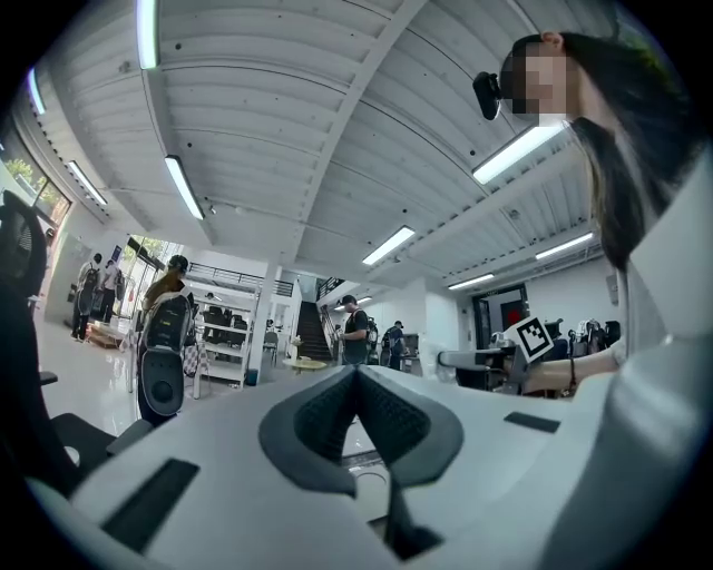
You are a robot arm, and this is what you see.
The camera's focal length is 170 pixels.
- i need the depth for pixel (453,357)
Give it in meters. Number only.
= 0.24
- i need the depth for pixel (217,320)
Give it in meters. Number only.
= 2.82
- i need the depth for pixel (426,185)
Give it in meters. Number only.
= 1.82
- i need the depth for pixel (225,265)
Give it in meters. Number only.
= 6.46
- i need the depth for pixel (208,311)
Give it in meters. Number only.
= 2.81
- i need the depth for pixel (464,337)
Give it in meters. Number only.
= 4.37
